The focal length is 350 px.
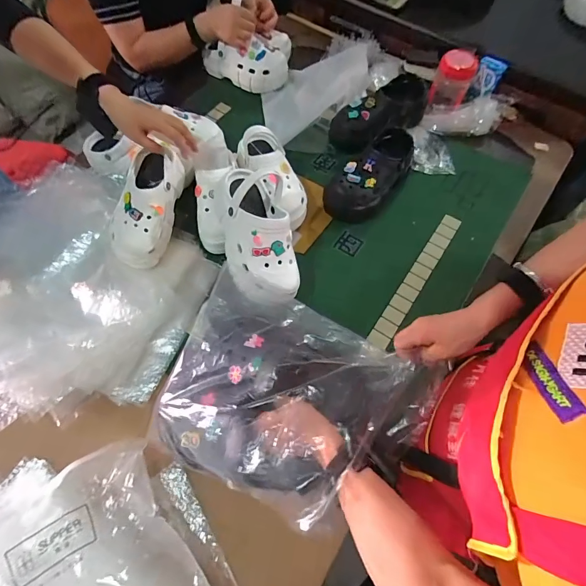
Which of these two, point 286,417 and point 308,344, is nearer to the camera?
point 286,417

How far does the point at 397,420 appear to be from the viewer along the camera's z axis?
0.503 m

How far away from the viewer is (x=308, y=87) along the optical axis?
1.017m

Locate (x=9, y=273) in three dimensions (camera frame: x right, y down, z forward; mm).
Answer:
(-559, -38, 689)

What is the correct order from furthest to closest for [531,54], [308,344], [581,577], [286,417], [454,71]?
[531,54]
[454,71]
[308,344]
[286,417]
[581,577]

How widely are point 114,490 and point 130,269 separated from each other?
1.238 feet

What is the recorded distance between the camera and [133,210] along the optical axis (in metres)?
0.649

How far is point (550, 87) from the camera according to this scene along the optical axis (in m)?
0.964

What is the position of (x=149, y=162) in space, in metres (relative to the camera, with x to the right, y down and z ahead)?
(-0.292, -0.266, 0.711)

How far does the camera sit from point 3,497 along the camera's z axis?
53.0 cm

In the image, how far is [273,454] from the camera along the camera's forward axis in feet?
1.315

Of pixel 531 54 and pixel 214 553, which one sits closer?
pixel 214 553

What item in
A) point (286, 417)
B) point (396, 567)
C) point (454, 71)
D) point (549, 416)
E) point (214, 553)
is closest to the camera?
point (549, 416)

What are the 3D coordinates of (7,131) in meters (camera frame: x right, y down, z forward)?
(-1.597, -0.903, 1.958)

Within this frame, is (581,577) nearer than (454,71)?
Yes

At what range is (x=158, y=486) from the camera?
22.24 inches

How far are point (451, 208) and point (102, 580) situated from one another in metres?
0.951

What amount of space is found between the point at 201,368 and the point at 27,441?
34.7 cm

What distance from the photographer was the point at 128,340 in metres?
0.622

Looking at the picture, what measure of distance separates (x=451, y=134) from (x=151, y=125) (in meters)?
0.778

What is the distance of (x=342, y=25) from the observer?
1.179 m

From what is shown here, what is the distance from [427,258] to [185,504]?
25.81 inches

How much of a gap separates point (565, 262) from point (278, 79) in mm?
906
